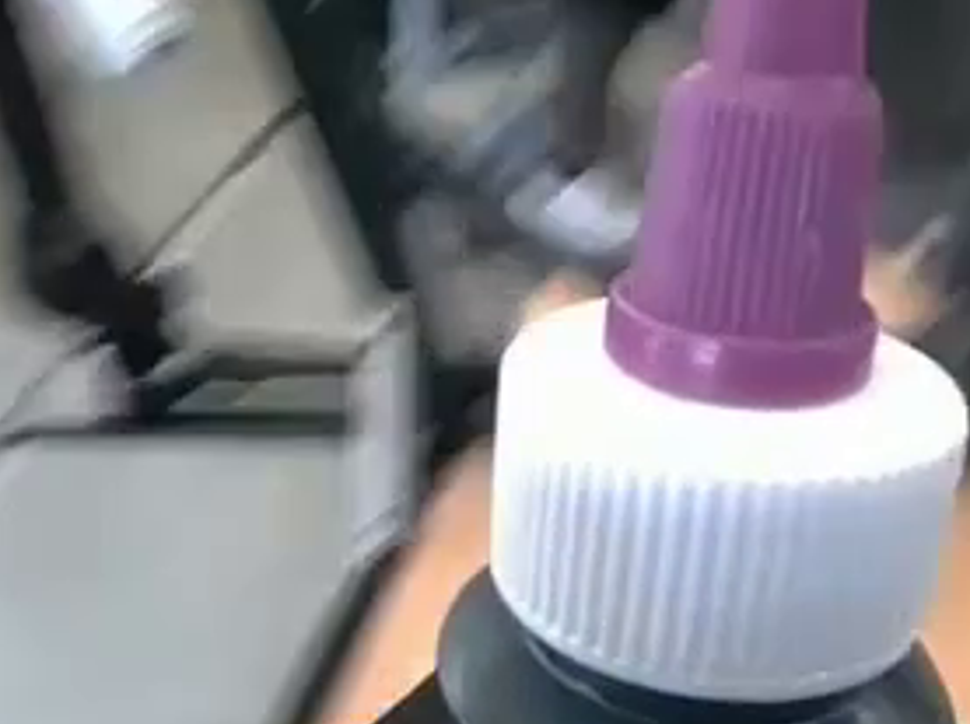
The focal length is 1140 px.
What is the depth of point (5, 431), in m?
2.563
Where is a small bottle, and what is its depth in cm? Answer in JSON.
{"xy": [698, 701], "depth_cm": 6.4}
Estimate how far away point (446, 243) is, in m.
0.678
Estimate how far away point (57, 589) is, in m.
2.117
